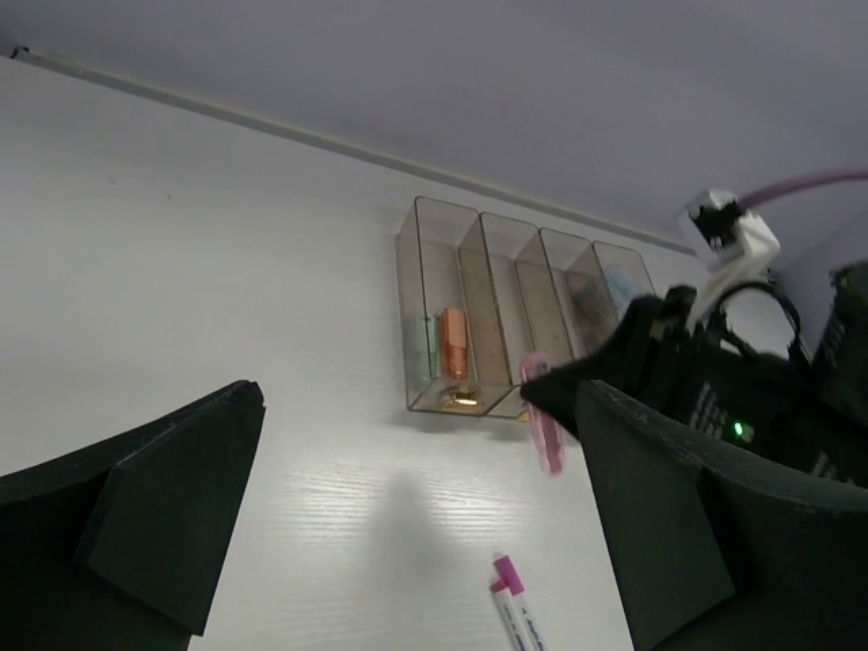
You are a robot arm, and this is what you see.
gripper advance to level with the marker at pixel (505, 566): 0.044 meters
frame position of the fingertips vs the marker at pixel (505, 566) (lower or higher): higher
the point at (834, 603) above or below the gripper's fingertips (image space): below
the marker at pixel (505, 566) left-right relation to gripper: right
